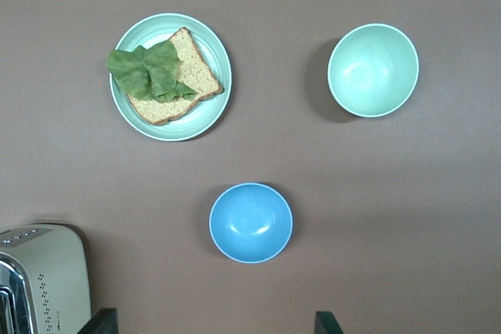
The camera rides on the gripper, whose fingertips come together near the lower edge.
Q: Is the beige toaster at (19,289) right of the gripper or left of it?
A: Should be left.
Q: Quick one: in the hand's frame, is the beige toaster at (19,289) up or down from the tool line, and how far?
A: It's 79 millimeters down.
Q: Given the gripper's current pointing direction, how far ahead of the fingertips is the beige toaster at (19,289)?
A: That'd be 276 millimeters.
